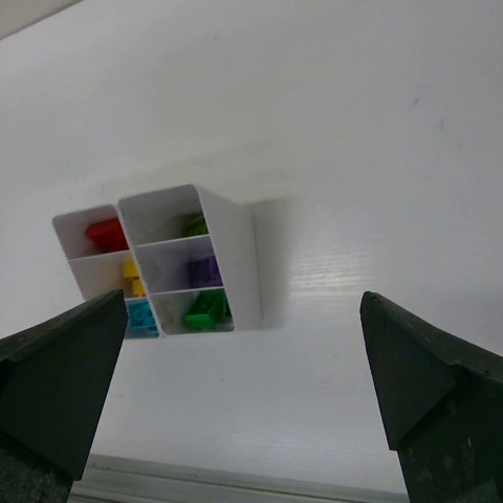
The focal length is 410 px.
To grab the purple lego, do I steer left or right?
Left.
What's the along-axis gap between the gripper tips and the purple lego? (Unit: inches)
9.0 inches.
